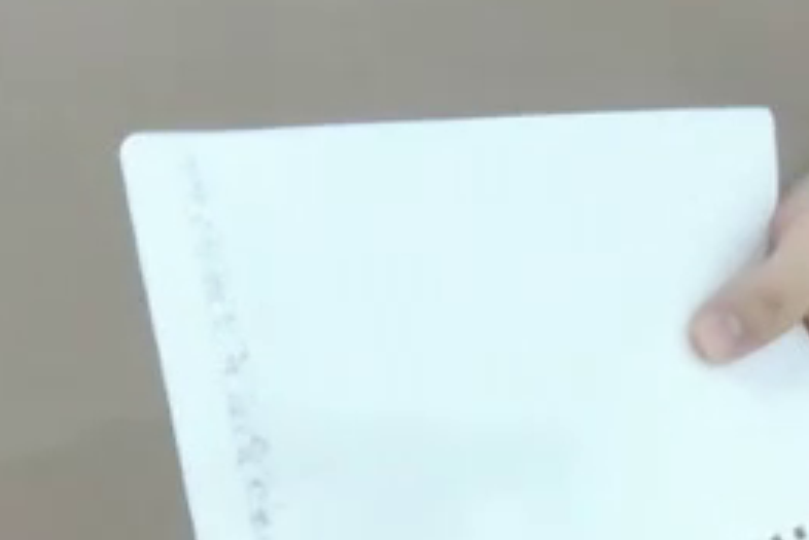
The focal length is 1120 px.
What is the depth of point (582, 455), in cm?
45.7
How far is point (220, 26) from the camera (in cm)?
48.0
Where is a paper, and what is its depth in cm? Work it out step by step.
Location: (461, 452)
Edge pixels: (179, 447), (747, 258)
Apparent size = √((747 - 179)² + (447 - 258)²) = 599 px
Real size ≈ 25.3 cm
Depth = focal length × real size / apparent size = 1120 × 25.3 / 599 = 47.3 cm
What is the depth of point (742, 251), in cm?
47.6
